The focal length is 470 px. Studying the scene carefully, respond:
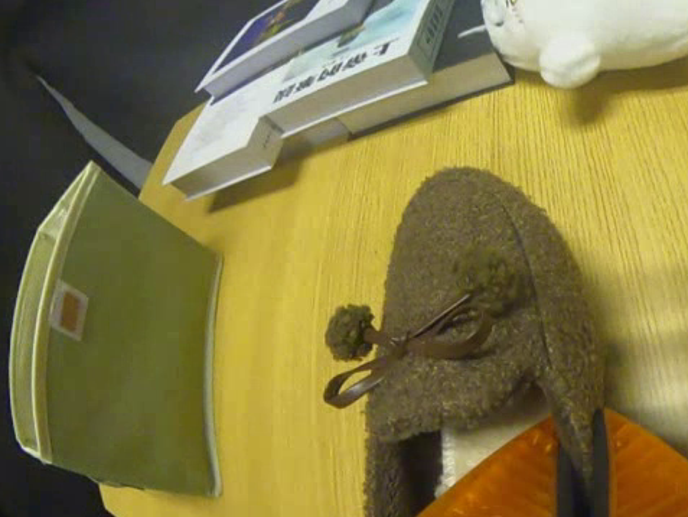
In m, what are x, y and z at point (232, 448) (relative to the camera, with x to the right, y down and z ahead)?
(-0.110, 0.168, 0.357)

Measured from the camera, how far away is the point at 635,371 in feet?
0.589

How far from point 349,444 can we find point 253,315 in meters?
0.161

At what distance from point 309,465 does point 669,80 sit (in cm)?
38.3

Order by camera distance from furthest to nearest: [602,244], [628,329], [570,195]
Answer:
[570,195]
[602,244]
[628,329]

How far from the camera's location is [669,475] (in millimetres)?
83

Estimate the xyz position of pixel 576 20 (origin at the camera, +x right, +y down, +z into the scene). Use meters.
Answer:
(0.123, -0.167, 0.227)

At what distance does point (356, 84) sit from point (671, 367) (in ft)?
1.040

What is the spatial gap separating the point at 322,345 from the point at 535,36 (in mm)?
274

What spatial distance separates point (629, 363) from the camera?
183mm

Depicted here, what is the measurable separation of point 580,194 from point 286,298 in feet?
0.783

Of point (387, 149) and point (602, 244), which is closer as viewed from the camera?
point (602, 244)

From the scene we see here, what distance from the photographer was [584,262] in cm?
22.2

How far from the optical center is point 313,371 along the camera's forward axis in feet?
1.062

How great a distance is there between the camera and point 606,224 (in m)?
0.222

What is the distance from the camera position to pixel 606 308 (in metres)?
0.203

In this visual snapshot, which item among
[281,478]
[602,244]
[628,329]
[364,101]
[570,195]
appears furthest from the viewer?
[364,101]

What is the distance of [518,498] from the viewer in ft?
0.306

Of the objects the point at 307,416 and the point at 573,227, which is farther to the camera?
the point at 307,416

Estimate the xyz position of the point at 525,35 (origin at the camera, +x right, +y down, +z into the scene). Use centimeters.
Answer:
(10.5, -17.1, 26.6)

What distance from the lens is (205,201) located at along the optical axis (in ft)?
1.882

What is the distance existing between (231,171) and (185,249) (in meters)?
0.093
